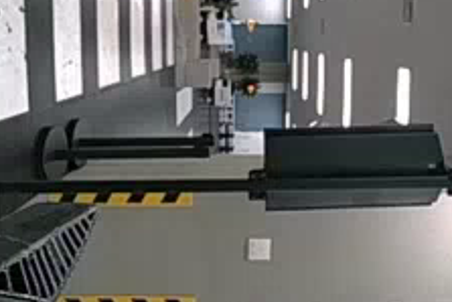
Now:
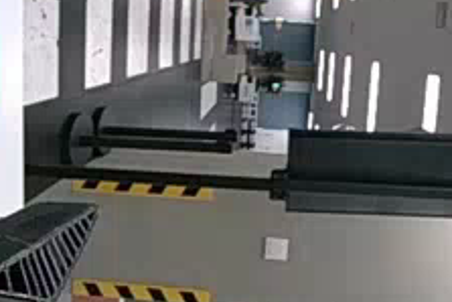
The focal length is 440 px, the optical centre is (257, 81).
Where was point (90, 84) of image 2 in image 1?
[61, 96]
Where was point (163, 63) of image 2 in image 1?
[135, 72]
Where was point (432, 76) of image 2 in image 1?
[403, 69]
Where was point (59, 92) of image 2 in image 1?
[30, 106]
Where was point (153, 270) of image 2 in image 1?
[136, 280]
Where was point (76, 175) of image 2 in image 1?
[51, 189]
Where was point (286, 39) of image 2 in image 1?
[259, 41]
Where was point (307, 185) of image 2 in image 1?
[284, 183]
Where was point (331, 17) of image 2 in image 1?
[302, 17]
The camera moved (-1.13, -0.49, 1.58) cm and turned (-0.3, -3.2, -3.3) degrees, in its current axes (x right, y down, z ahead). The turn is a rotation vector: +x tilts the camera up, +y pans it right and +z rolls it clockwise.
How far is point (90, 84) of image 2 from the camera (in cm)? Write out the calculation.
Match in image 1: (61, 96)
Lens distortion: small
With the camera's turn undone = (61, 96) rotated by (0.3, 3.2, 3.3) degrees = (89, 83)
Shift in x = 89 − 90 = -1 px, too small to triangulate
Depth ≈ 266.5 cm
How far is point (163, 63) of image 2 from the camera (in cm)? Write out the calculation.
Match in image 1: (135, 72)
Lens distortion: small
With the camera's turn undone = (135, 72) rotated by (0.3, 3.2, 3.3) degrees = (162, 64)
Shift in x = 162 − 163 = -1 px, too small to triangulate
Depth ≈ 440.1 cm
